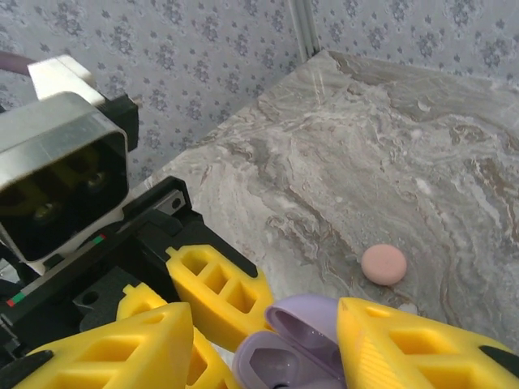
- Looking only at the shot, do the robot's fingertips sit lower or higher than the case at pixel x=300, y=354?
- higher
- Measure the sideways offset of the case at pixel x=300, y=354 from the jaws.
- 1.2 cm right
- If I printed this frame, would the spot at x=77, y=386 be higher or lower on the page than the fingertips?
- lower
